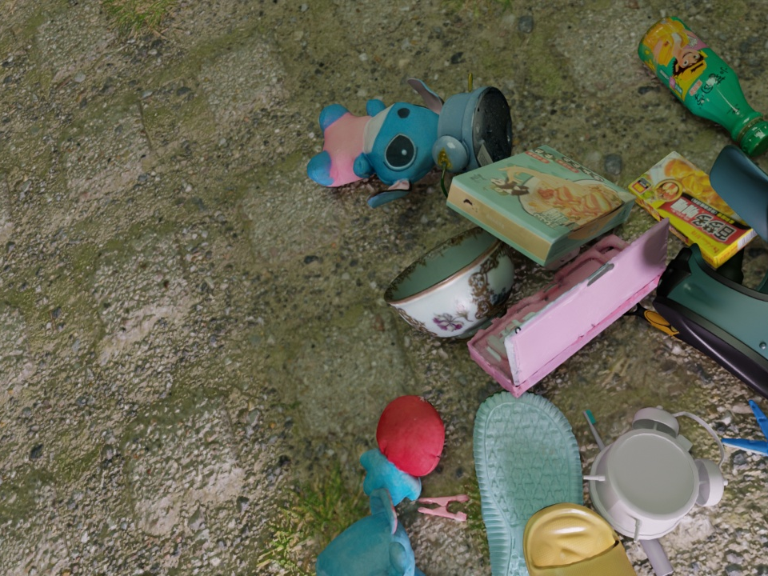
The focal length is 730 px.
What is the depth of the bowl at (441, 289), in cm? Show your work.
Edges: (408, 323), (506, 246)
Physical span ≈ 14.8 cm
Span in the image = sqrt((506 - 408)^2 + (323 - 246)^2) = 125 px
Depth = focal length * physical span / span in the image = 730 * 14.8 / 125 = 86.4 cm
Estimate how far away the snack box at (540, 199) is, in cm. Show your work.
Edges: (447, 204), (634, 199)
Physical span ≈ 22.0 cm
Span in the image = sqrt((634 - 447)^2 + (204 - 199)^2) = 187 px
Depth = focal length * physical span / span in the image = 730 * 22.0 / 187 = 85.9 cm
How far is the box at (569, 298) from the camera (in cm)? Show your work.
Edges: (482, 370), (669, 228)
Physical span ≈ 25.5 cm
Span in the image = sqrt((669 - 482)^2 + (370 - 228)^2) = 235 px
Depth = focal length * physical span / span in the image = 730 * 25.5 / 235 = 79.2 cm
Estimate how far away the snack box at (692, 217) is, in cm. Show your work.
Edges: (649, 169), (744, 247)
Physical span ≈ 14.6 cm
Span in the image = sqrt((744 - 649)^2 + (247 - 169)^2) = 123 px
Depth = focal length * physical span / span in the image = 730 * 14.6 / 123 = 86.7 cm
